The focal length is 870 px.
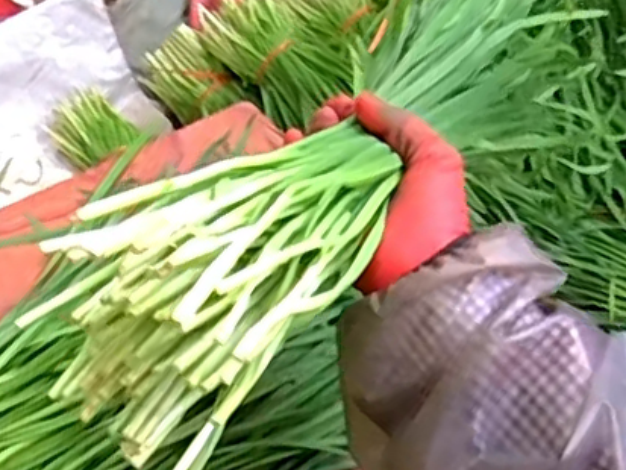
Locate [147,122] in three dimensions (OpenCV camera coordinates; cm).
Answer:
(-24.8, -16.9, 129.3)

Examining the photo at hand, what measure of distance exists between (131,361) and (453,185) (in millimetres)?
203

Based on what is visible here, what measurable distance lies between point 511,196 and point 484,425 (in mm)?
579

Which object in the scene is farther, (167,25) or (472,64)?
(167,25)

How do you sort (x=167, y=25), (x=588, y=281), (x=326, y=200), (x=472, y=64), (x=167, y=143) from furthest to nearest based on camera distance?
1. (x=167, y=25)
2. (x=588, y=281)
3. (x=167, y=143)
4. (x=472, y=64)
5. (x=326, y=200)

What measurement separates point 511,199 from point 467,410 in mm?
582

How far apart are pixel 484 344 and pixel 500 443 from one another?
46 mm

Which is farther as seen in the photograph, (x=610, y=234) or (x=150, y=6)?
(x=150, y=6)

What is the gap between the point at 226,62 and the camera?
1131 mm

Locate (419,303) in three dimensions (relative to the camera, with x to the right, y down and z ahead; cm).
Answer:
(5.2, 3.4, 42.9)

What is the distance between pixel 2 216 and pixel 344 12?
66.8cm

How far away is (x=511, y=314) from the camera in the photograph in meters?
0.420

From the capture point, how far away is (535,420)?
15.93 inches

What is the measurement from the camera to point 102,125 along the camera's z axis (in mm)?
1168

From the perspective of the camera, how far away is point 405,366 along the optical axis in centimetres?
43.2

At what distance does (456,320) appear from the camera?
0.425 meters

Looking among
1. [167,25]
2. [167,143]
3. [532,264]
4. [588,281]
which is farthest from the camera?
[167,25]

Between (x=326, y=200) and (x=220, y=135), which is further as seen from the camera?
(x=220, y=135)

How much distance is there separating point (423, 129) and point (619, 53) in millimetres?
623

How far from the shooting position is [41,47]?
47.39 inches

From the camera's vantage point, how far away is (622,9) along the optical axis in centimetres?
107.1

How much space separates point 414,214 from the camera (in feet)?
1.515

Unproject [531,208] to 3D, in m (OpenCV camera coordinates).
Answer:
(0.241, -0.029, 0.971)
